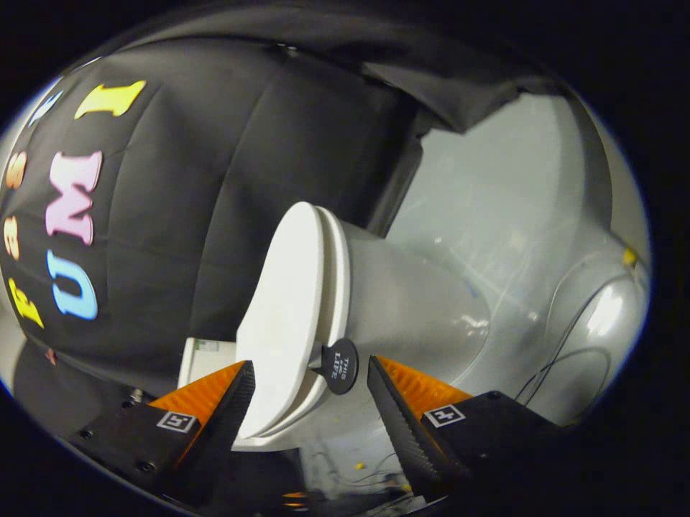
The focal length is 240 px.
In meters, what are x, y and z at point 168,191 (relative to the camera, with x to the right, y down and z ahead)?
(-0.502, -0.237, 0.520)

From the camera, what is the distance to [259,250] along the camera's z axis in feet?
2.322

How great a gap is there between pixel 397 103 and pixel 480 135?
0.318 metres

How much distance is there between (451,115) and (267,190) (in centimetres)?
68.6

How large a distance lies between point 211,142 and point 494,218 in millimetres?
782

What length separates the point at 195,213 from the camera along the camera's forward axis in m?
0.583

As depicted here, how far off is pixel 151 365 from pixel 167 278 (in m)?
0.586

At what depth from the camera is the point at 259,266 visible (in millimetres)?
729

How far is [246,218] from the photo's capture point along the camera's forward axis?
0.651 m

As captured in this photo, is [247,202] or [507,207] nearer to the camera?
[507,207]

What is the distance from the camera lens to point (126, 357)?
0.637m

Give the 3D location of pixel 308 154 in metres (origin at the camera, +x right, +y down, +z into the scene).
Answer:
(-0.098, -0.360, 0.636)

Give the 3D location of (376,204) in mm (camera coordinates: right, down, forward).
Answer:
(111, -214, 790)

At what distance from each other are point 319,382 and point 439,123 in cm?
96.7

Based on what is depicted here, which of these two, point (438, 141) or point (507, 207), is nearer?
point (507, 207)

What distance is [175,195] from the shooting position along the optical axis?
536 mm

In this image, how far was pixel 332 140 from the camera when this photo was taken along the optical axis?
64.2 cm

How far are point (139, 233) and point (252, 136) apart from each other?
49.1cm

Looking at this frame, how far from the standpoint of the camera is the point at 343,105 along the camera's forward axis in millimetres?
598

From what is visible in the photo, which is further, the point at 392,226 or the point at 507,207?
the point at 392,226

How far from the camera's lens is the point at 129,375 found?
2.189 ft
